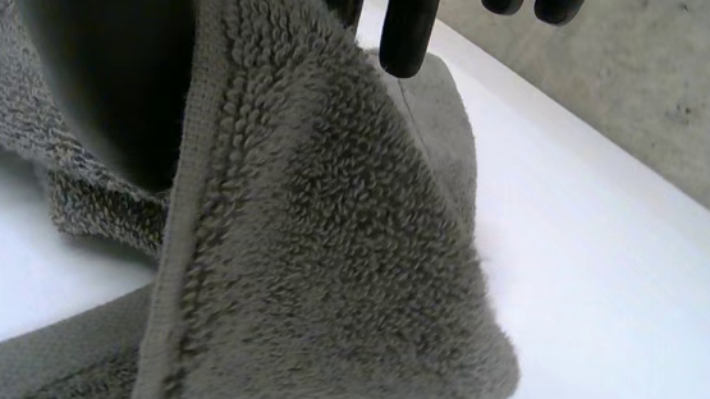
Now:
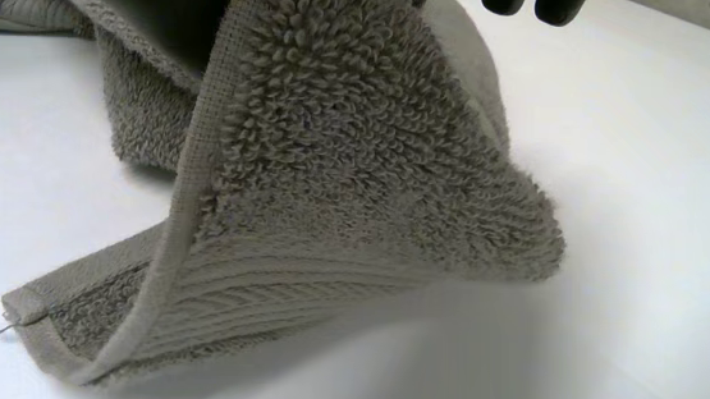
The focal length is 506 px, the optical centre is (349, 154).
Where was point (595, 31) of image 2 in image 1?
[554, 146]
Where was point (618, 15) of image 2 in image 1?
[574, 135]
